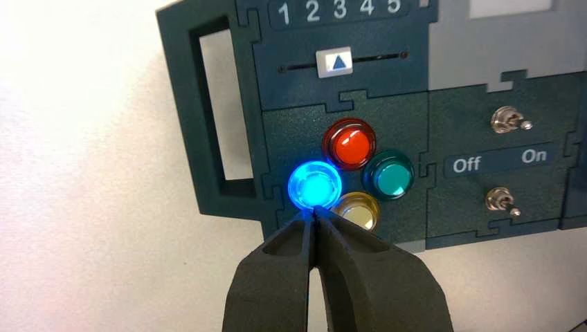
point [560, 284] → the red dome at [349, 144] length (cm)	35.1
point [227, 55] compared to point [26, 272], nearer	point [227, 55]
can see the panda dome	0.
